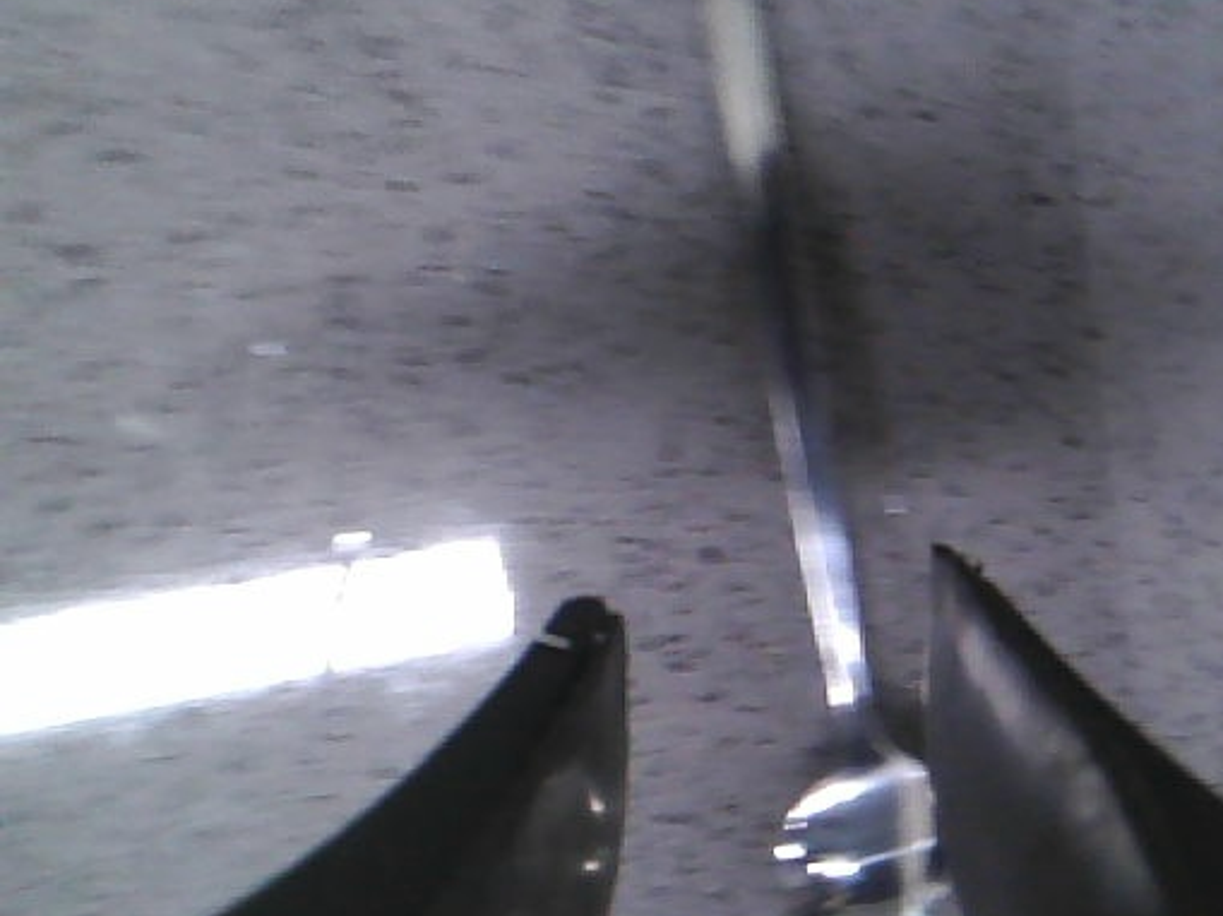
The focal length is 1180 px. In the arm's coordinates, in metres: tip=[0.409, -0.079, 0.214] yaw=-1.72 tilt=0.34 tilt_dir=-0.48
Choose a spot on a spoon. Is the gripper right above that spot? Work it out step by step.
Spoon: at (856, 852)
Going straight down, the gripper lands at: (724, 512)
Offset right in the image ~ 0.024 m
Offset up in the image ~ -0.066 m
Image right, in the arm's axes = (cos(yaw), sin(yaw)) = (cos(-1.72), sin(-1.72)) = (-0.149, -0.989)
Image up, in the arm's axes = (-sin(yaw), cos(yaw)) = (0.989, -0.149)
Move = offset right * image right + offset up * image up = 0.024 * (-0.149, -0.989) + (-0.066) * (0.989, -0.149) = (-0.069, -0.014) m
Target = tip + move = (0.409, -0.079) + (-0.069, -0.014) = (0.340, -0.093) m
Length of the move = sqrt((-0.069)**2 + (-0.014)**2) = 0.070 m
Lined up (within 0.02 m)? 0.070 >= 0.02, so no
